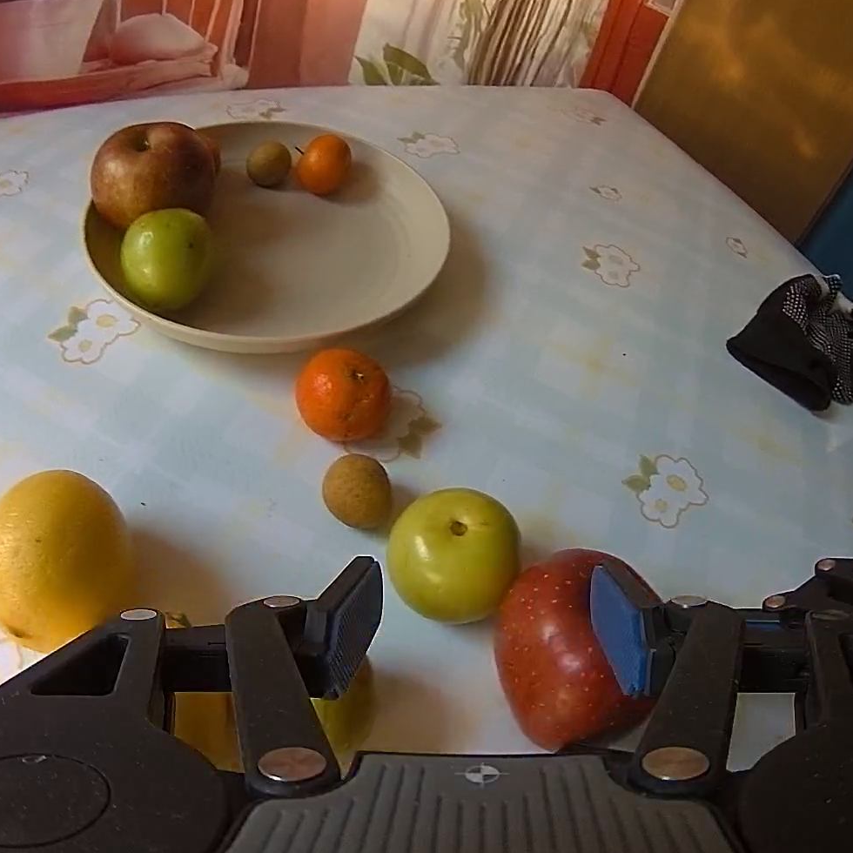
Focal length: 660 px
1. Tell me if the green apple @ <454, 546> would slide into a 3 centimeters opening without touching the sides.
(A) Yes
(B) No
(B) No
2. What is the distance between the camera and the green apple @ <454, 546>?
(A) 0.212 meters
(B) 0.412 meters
(A) 0.212 meters
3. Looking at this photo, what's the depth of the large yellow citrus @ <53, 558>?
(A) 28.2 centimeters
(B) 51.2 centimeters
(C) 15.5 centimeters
(C) 15.5 centimeters
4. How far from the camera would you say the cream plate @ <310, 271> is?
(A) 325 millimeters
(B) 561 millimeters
(A) 325 millimeters
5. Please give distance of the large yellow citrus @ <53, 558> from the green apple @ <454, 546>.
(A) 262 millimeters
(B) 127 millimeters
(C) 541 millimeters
(B) 127 millimeters
